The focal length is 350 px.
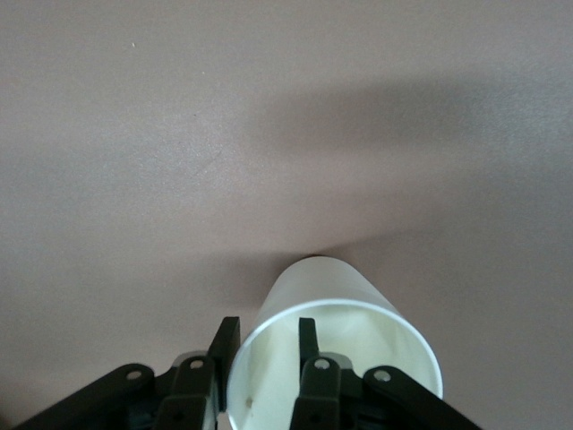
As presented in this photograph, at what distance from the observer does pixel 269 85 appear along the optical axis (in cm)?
18.2

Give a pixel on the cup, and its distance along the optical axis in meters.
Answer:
(313, 287), 0.134 meters

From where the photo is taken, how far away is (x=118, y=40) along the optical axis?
0.597 feet

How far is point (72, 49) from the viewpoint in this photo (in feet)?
0.604

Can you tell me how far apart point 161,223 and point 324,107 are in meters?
0.113

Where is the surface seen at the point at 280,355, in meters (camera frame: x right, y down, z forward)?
(-0.004, 0.070, 0.177)

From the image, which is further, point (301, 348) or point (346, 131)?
point (346, 131)

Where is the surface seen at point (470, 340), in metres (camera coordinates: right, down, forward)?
(0.108, 0.073, 0.205)

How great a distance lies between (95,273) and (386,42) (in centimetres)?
21.1

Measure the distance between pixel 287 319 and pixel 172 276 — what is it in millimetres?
74

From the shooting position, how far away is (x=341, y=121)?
0.183 metres

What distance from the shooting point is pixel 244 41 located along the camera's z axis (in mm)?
178

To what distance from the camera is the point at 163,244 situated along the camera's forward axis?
0.672ft

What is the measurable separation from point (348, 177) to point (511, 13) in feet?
0.362

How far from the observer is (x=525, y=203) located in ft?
0.611

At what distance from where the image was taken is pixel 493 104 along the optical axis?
0.177 meters

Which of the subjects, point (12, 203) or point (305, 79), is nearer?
point (305, 79)

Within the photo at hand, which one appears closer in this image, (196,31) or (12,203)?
(196,31)
